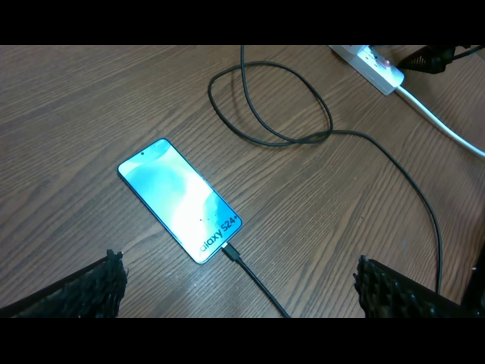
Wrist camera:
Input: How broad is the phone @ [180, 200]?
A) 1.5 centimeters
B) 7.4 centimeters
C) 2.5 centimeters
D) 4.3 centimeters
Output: B) 7.4 centimeters
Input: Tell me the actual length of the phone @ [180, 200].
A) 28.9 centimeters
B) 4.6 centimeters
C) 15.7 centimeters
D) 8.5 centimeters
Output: C) 15.7 centimeters
